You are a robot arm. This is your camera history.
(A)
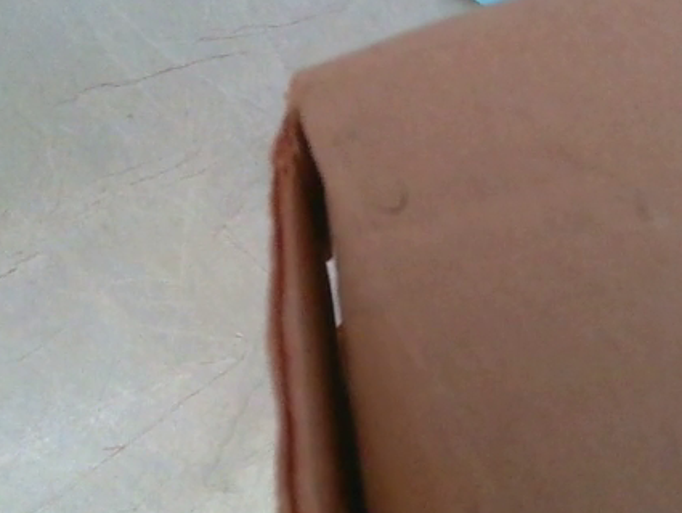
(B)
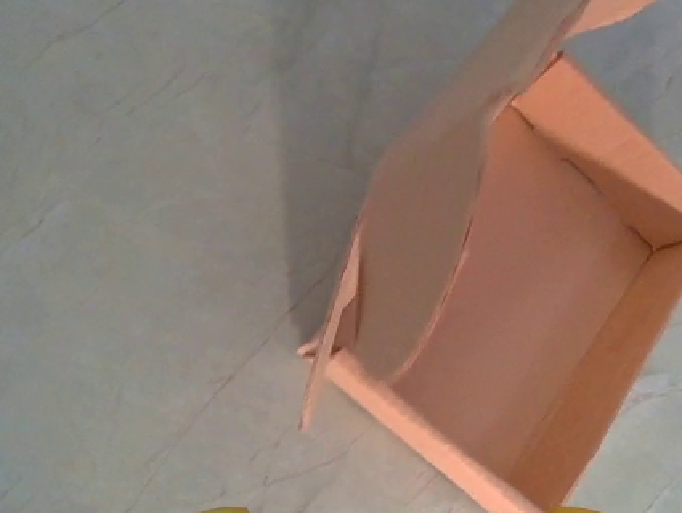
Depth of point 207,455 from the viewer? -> Point 207,455 appears at a camera distance of 0.217 meters.
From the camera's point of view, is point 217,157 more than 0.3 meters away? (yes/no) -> no
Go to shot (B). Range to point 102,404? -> Point 102,404 is at a depth of 0.210 meters.
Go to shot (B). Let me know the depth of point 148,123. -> The camera sees point 148,123 at a depth of 0.231 meters.
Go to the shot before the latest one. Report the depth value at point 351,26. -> The depth of point 351,26 is 0.279 meters.
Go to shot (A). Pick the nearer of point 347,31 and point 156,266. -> Weighing point 347,31 against point 156,266 for camera distance, the nearer is point 156,266.
